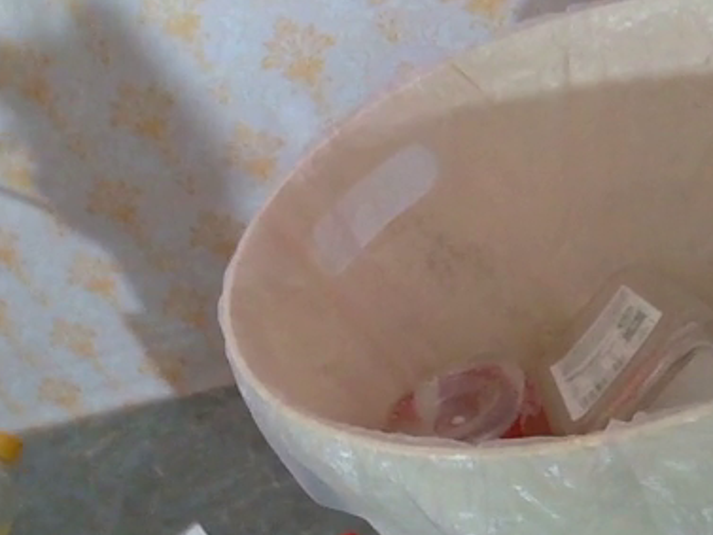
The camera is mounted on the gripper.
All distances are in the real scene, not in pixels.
What's the spatial distance between the point at (x=286, y=437) and the point at (x=424, y=273)?
Best guess: 20 cm.
What's the spatial distance between the point at (x=524, y=420) and the point at (x=382, y=218)?
Best guess: 13 cm.
What's the spatial distance between the point at (x=558, y=409) and the point at (x=670, y=435)?
Best guess: 20 cm.
Along the viewing direction, how far away is the point at (x=558, y=409)?
Looks like 34 cm.
Report the depth value at the point at (x=558, y=498).
It's about 15 cm away.
